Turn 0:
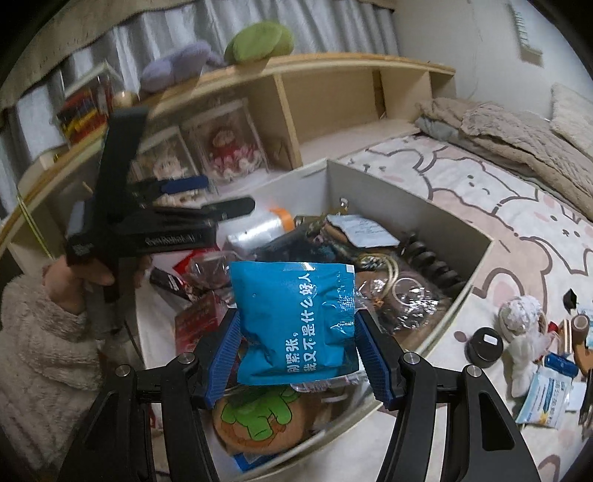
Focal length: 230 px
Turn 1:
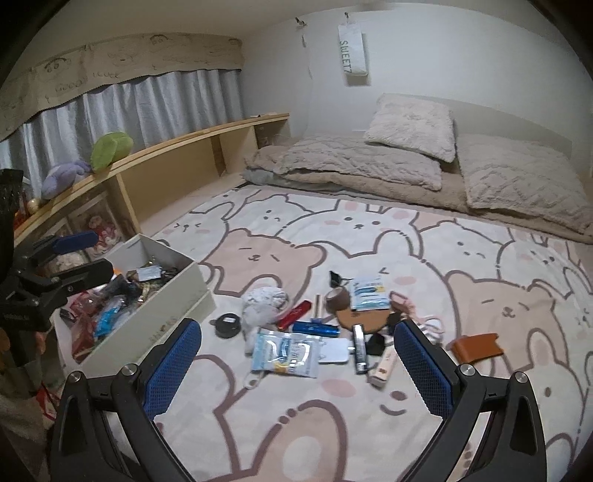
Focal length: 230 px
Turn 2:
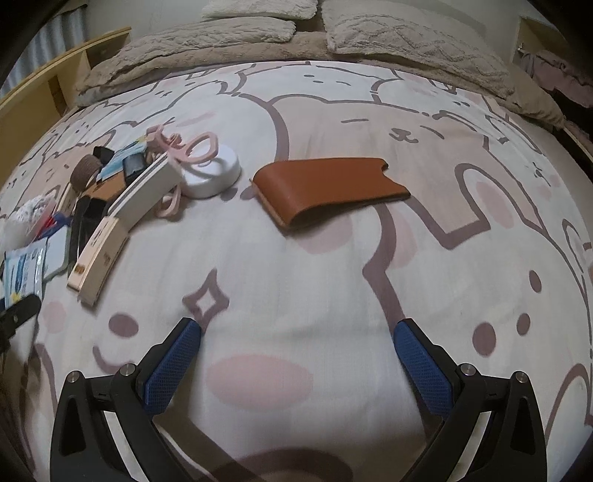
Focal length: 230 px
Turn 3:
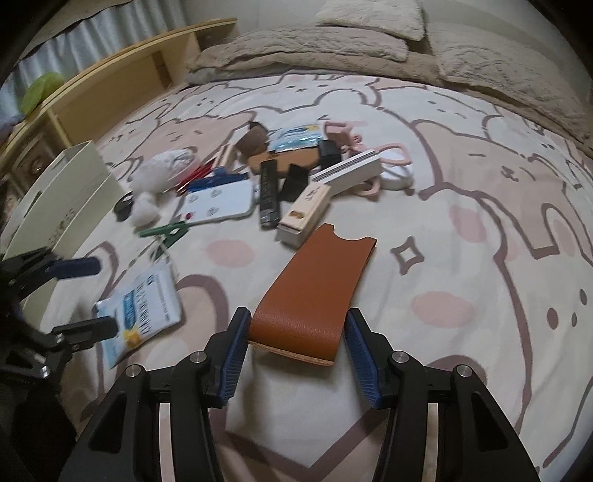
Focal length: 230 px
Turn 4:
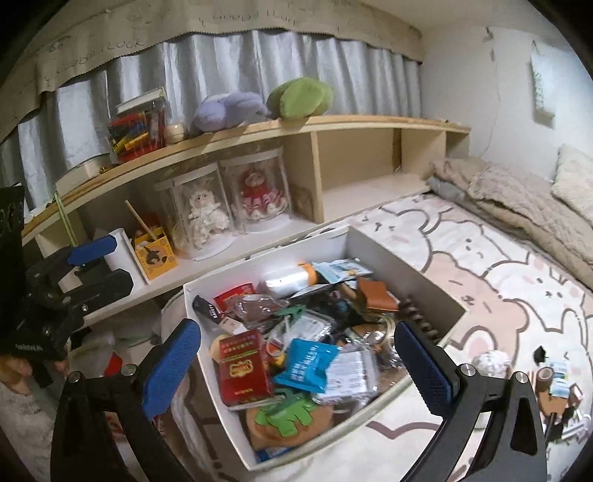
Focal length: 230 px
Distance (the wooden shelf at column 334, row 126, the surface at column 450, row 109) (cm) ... 99.8
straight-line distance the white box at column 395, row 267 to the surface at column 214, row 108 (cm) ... 40.9
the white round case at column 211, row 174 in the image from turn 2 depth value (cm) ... 14.6
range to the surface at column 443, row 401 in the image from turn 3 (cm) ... 6.2
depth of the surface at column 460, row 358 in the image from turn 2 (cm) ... 8.7
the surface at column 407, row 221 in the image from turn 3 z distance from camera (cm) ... 18.0
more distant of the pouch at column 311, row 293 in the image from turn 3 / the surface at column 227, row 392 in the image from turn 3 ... pouch at column 311, row 293 in the image from turn 3
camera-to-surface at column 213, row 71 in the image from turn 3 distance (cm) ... 62.6
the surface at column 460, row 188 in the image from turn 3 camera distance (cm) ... 19.6
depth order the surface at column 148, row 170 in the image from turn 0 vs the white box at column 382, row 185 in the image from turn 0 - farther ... surface at column 148, row 170 in the image from turn 0
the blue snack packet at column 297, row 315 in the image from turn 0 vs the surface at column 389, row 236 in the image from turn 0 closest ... blue snack packet at column 297, row 315 in the image from turn 0
